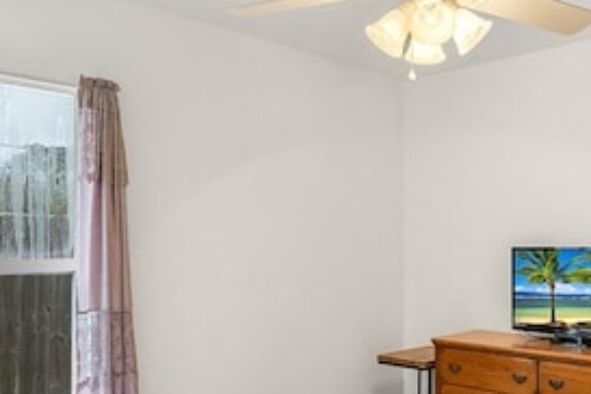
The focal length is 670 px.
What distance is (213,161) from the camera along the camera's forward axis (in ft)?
12.3

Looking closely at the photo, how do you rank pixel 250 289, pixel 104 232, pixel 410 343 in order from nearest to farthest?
pixel 104 232 → pixel 250 289 → pixel 410 343

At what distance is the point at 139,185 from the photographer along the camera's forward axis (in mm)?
3470

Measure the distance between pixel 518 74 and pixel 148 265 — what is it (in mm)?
2420

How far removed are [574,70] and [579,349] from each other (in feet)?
5.24

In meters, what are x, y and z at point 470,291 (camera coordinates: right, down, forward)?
(1.15, 0.62, 4.20)

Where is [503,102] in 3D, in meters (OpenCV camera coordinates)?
(1.31, -0.59, 4.08)

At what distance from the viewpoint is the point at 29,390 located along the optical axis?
3212 millimetres

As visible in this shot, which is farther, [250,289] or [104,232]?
[250,289]

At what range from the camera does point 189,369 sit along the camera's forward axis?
3.55 m

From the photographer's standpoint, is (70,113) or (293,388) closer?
(70,113)

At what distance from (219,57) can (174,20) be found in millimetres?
302

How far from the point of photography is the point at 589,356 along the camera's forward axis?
3.04 m

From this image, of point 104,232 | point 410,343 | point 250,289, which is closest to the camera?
point 104,232

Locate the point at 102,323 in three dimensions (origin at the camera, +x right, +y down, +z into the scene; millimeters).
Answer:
(-859, 590, 3184)

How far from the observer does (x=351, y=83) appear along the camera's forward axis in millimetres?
4434

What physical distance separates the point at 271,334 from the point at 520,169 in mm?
1800

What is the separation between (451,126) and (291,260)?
4.62ft

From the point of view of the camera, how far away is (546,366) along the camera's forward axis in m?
3.19

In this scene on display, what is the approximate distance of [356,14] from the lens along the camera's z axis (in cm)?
346

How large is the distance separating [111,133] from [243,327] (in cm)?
127

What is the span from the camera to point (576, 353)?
3.11 m
